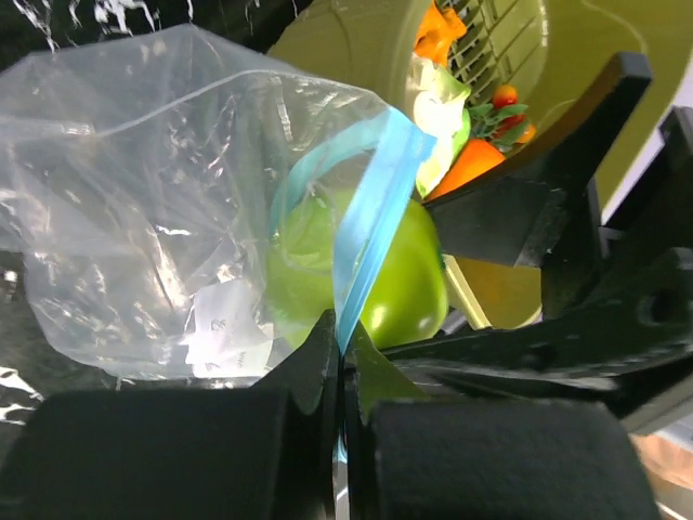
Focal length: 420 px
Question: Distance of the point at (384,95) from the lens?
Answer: 184 millimetres

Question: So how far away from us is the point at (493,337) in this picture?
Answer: 129 millimetres

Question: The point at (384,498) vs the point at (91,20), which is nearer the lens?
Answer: the point at (384,498)

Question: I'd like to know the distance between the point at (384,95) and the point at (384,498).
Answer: 179 millimetres

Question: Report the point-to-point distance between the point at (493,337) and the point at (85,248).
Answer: 260 millimetres

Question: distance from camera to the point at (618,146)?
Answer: 394 millimetres

